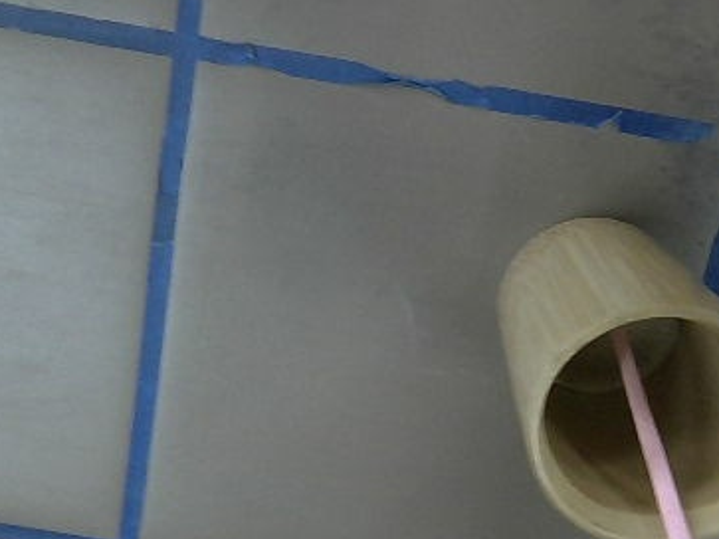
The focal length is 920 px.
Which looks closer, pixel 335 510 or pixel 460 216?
pixel 460 216

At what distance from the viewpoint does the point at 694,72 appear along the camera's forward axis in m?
0.365

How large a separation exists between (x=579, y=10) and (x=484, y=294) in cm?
12.4

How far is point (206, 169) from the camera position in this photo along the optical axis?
1.280 feet

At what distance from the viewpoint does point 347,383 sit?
0.411 meters

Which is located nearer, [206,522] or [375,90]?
[375,90]

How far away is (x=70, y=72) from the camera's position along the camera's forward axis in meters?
0.384

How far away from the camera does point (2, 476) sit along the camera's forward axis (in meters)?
0.435

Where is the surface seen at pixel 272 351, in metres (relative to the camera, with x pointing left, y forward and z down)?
(0.039, 0.410, 0.037)

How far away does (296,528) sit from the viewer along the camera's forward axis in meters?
0.432

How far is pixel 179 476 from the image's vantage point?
0.429 meters

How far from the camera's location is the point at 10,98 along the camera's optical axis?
0.388 m

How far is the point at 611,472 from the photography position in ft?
1.045

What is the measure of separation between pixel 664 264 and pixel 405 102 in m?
0.127

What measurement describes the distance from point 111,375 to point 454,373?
0.505ft

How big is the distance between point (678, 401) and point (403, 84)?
6.61 inches

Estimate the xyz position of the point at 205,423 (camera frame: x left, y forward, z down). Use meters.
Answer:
(0.070, 0.421, 0.070)

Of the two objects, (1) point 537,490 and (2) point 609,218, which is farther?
(1) point 537,490

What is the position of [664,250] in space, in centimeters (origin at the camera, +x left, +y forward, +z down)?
(-11.8, 34.8, -0.7)

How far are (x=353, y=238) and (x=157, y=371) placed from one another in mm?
108

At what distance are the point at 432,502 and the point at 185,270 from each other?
0.509ft
